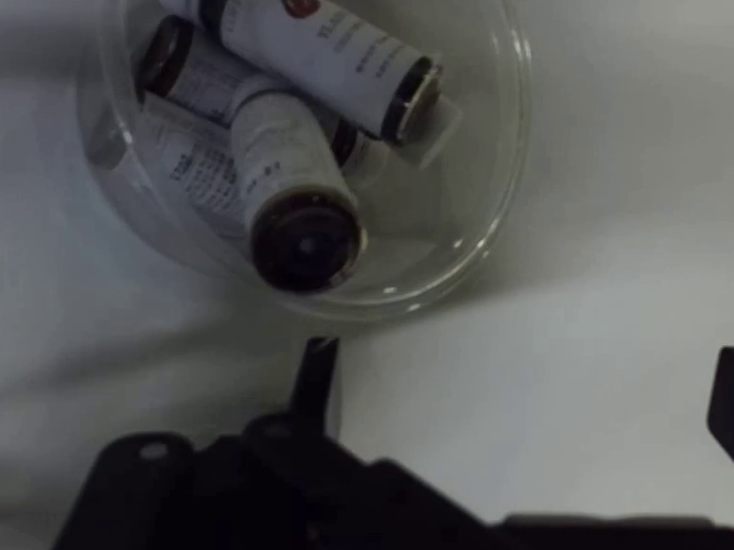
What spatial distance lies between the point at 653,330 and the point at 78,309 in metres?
0.287

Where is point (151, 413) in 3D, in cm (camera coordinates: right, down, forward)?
(-6.4, 4.1, 21.0)

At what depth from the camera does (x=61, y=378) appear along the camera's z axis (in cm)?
19.5

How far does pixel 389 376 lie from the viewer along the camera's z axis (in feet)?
0.860

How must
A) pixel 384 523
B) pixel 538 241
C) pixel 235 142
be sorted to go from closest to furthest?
pixel 384 523, pixel 235 142, pixel 538 241

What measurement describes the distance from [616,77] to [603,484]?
0.672 feet

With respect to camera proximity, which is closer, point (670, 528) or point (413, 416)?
point (670, 528)

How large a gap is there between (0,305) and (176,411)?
58 mm

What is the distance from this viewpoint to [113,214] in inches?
8.05

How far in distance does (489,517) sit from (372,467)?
0.216m

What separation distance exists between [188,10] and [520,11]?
174 millimetres

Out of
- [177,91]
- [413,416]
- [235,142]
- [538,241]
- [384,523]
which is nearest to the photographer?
[384,523]

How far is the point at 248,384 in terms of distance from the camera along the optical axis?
0.228 m

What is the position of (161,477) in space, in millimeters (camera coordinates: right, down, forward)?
(-30, 29, 101)

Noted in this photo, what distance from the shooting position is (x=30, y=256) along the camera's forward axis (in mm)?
192

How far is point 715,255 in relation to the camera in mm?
402

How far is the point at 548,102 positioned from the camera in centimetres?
31.8

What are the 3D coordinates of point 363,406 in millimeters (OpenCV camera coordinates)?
(-1, 49, 255)

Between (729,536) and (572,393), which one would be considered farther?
(572,393)

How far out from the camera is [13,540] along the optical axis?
188 millimetres

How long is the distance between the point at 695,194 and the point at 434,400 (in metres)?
0.221

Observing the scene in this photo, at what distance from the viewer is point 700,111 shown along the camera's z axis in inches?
15.50

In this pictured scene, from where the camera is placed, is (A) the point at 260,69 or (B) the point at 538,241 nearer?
(A) the point at 260,69
